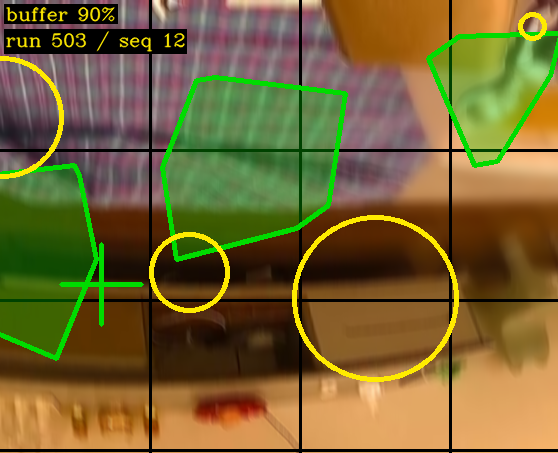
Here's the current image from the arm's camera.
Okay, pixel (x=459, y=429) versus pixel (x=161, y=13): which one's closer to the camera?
Pixel (x=161, y=13).
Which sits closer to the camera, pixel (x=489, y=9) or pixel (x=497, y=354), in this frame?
Pixel (x=489, y=9).
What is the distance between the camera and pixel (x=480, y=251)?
81.6 inches.
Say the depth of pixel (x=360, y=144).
19.9 inches.
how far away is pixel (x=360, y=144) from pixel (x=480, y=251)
68.9 inches.
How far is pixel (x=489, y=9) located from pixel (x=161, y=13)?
10.2 inches.
